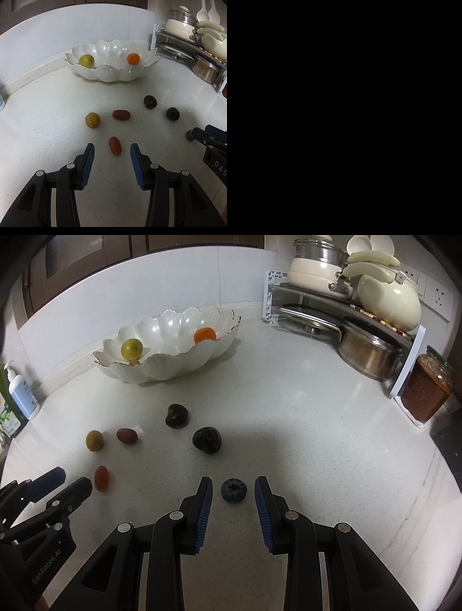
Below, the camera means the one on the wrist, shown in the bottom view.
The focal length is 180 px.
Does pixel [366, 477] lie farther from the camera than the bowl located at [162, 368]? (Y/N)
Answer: N.
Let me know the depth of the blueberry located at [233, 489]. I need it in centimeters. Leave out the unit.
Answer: 14.6
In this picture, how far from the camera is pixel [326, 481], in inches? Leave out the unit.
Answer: 6.3
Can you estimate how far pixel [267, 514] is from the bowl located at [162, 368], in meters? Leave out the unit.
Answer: 0.210
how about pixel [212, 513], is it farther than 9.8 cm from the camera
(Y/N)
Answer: Y.
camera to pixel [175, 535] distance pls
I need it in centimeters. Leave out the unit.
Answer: 6.5
